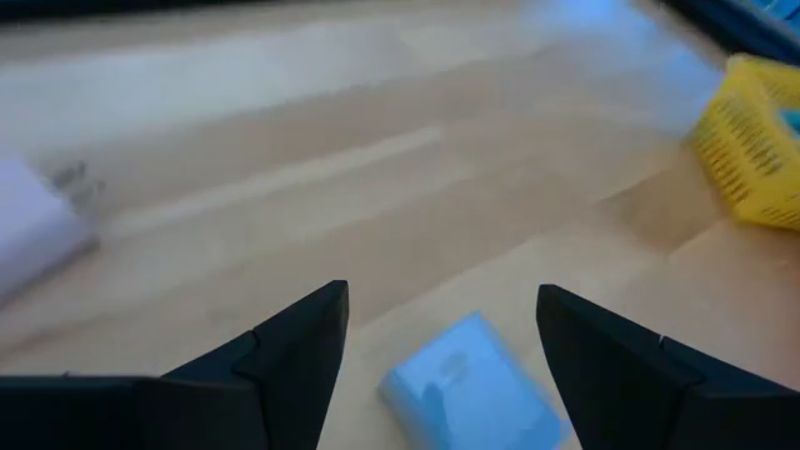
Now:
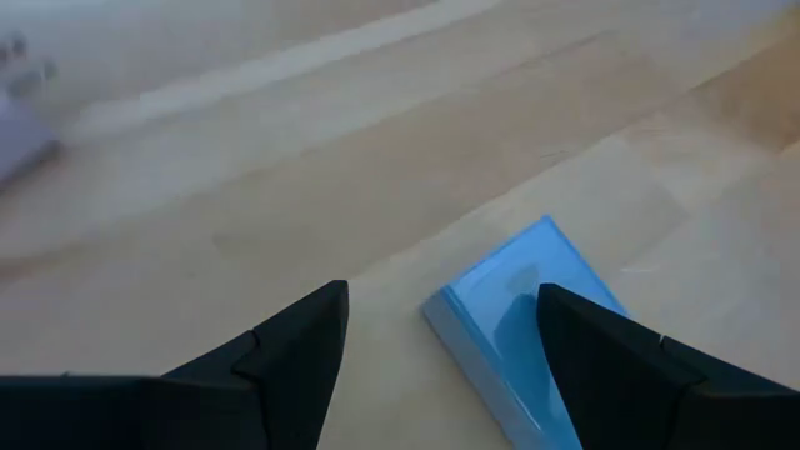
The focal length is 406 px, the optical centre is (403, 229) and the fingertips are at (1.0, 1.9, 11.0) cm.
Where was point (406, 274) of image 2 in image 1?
[361, 354]
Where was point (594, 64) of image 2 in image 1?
[518, 182]
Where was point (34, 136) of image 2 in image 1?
[80, 232]
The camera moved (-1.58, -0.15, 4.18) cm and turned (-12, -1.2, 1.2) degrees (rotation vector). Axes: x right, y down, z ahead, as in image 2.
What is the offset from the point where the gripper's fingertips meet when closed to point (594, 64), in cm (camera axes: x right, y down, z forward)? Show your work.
Same point in image 1: (518, 182)
Lens distortion: small
Corrected for the turn = (518, 182) rotated by (12, 1.2, -1.2) degrees = (531, 89)
Parallax in x = 531 - 594 = -63 px
Pixels from centre = 531 - 403 = 128 px
Depth = (focal length * move right - pixels from centre * move ahead) / parallax = (406 * (-1.58) - 128 * 4.18) / (-63) = (-641.48 - 535.04) / (-63) = -1176.52 / (-63) = 18.7 cm
Right of the camera = (x - centre x) * depth / focal length = (594 - 403) * 18.7 / 406 = 8.8 cm
Down from the camera = (y - centre y) * depth / focal length = (64 - 229) * 18.7 / 406 = -7.6 cm
From the fingertips = (right, down, depth) - fingertips = (8.8, -7.6, 18.7) - (1.0, 1.9, 11.0) = (7.8, -9.5, 7.7) cm
Is that point where the fingertips would close? no
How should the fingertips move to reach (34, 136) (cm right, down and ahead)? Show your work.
Same point in image 1: (80, 232)
Lens distortion: small
Corrected for the turn = (80, 232) rotated by (12, 1.2, -1.2) degrees = (87, 153)
Parallax in x = 87 - 34 = 53 px
Pixels from centre = 87 - 403 = -316 px
Depth = (focal length * move right - pixels from centre * move ahead) / parallax = (406 * (-1.58) - (-316) * 4.18) / 53 = (-641.48 - (-1320.88)) / 53 = 679.4 / 53 = 12.8 cm
Right of the camera ~ -11.8 cm
Down from the camera ~ -2.9 cm
From the fingertips = (right, down, depth) - fingertips = (-11.8, -2.9, 12.8) - (1.0, 1.9, 11.0) = (-12.8, -4.8, 1.8) cm
Is that point where the fingertips would close? no
